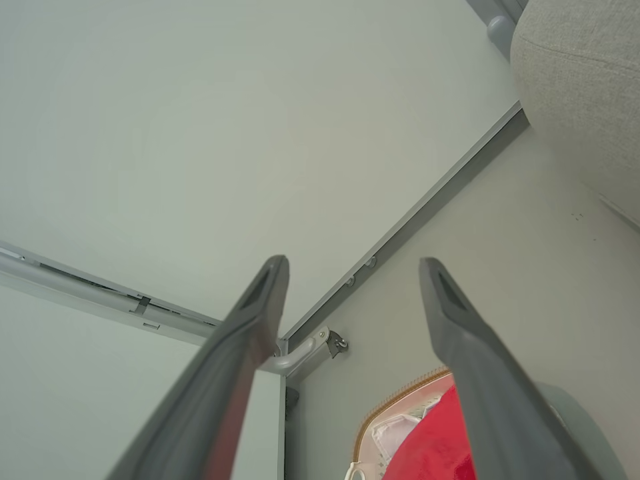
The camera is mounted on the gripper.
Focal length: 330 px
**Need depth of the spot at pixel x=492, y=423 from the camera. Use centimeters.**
6.0 centimeters.

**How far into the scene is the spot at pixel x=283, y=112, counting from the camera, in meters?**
0.625 meters.

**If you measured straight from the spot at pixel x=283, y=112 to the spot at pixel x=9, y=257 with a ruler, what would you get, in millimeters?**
678 millimeters.

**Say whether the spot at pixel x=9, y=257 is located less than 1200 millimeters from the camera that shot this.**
Yes.

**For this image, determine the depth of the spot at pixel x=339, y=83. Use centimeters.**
59.7 centimeters.

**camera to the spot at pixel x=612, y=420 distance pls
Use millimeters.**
363 millimeters.

